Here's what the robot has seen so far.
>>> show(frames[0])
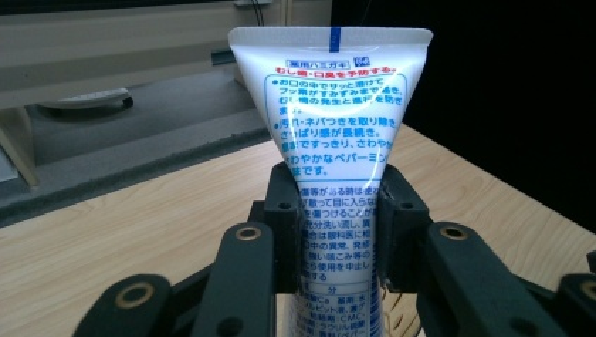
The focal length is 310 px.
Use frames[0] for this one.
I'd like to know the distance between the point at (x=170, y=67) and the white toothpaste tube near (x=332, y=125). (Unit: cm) Roughly 134.2 centimetres
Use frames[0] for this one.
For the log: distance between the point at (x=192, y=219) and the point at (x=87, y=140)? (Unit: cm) Roughly 137.1 centimetres
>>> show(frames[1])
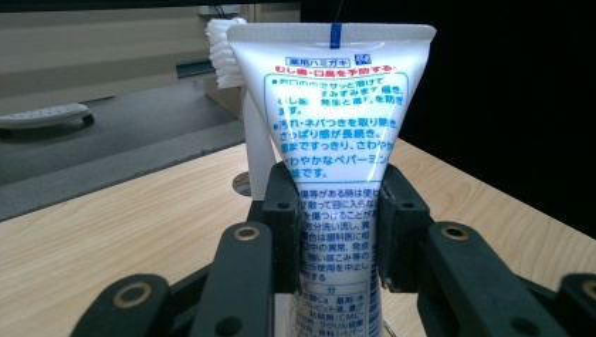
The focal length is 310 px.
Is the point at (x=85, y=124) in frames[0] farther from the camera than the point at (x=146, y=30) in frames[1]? Yes
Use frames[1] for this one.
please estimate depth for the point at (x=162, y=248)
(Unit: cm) Roughly 28.5 centimetres
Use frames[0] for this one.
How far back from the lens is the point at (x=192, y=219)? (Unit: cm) Roughly 36.4 centimetres
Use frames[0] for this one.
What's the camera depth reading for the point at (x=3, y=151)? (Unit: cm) Roughly 107.8 centimetres
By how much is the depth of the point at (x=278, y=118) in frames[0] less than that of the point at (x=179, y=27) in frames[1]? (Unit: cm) 108.6 centimetres
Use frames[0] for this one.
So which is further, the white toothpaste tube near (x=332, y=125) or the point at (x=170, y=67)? The point at (x=170, y=67)
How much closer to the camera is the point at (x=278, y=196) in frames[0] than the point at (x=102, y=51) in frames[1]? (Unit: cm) 97.8 centimetres
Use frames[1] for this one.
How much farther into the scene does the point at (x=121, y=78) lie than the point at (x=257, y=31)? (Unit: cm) Roughly 104.9 centimetres
